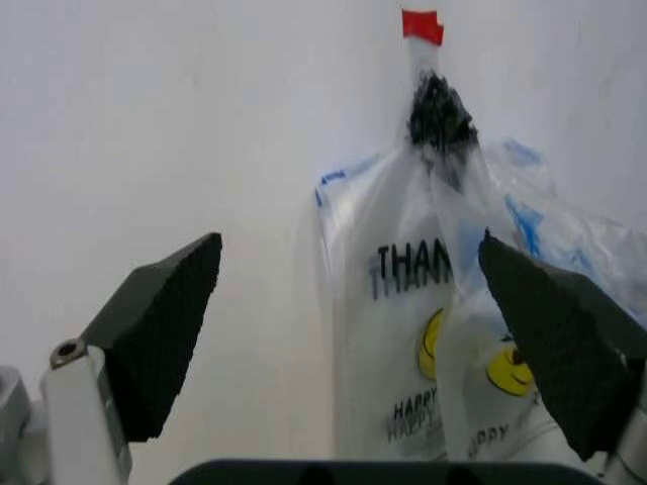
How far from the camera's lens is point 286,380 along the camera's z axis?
410 millimetres

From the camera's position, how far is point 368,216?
0.366m

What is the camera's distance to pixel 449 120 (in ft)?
1.285

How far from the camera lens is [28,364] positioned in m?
0.336

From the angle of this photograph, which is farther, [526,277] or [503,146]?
[503,146]

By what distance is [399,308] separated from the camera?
15.53 inches

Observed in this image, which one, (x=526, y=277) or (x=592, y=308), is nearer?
(x=592, y=308)

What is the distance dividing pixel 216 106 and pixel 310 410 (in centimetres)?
30.0

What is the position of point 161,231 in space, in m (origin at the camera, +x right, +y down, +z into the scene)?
(-0.178, -0.011, 0.359)

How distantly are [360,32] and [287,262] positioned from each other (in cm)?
22.8

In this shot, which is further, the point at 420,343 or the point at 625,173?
the point at 625,173

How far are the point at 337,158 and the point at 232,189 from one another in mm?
129

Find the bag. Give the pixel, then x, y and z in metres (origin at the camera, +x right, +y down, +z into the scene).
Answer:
[404, 334], at (0.100, 0.083, 0.399)

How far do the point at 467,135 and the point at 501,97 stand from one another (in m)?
0.101

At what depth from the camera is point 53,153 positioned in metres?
0.327

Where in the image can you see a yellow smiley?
[435,345]

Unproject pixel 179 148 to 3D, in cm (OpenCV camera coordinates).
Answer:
(-15.7, -7.9, 35.7)

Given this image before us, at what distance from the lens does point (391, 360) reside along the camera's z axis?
1.288 feet

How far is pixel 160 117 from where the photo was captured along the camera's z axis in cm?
35.0
